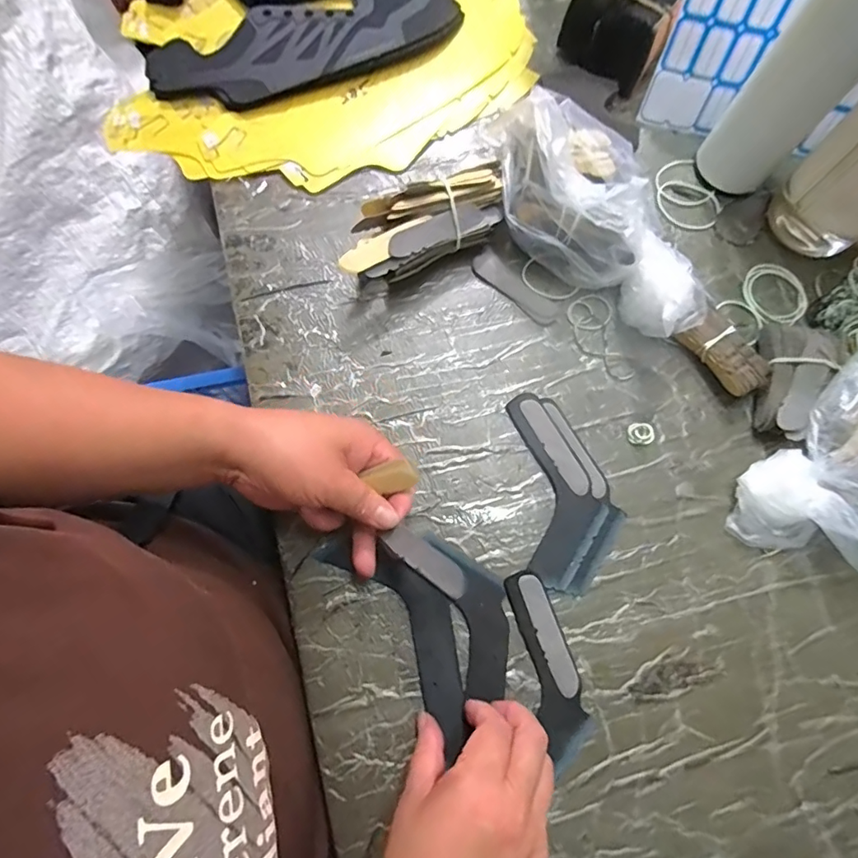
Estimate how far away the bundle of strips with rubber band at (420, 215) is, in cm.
41.1
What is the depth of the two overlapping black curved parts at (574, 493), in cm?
38.1
